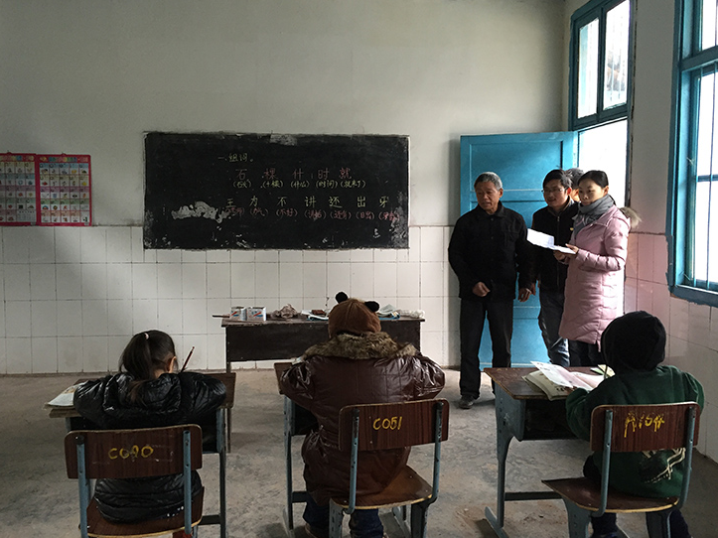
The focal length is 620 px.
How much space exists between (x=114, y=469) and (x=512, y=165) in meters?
4.20

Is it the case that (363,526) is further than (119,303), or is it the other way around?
(119,303)

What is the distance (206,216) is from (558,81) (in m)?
3.32

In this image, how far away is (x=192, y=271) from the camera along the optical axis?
209 inches

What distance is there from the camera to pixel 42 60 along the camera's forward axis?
16.5ft

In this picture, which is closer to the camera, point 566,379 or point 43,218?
point 566,379

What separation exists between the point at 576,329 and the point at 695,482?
1.01 metres

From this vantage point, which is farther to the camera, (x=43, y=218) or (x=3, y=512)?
(x=43, y=218)

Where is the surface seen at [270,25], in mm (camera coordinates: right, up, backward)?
(-748, 2064, -5210)

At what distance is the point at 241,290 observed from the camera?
538 centimetres

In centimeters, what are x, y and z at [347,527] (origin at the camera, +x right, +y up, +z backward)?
(-5, -114, -275)

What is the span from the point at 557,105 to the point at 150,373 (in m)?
4.62

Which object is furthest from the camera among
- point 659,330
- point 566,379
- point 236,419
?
point 236,419

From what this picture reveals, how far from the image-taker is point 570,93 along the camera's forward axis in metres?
5.34

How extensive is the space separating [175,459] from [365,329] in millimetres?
775

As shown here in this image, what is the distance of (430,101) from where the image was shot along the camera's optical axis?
17.7ft

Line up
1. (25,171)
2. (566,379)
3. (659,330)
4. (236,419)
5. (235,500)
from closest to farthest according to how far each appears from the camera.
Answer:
1. (659,330)
2. (566,379)
3. (235,500)
4. (236,419)
5. (25,171)

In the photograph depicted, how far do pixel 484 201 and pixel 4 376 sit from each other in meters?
4.18

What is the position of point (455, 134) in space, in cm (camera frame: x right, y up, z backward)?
(85, 118, -545)

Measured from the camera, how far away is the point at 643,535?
267 cm

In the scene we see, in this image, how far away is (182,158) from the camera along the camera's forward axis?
17.0 ft

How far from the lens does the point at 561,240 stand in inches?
172

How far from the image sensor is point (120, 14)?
5.07 metres
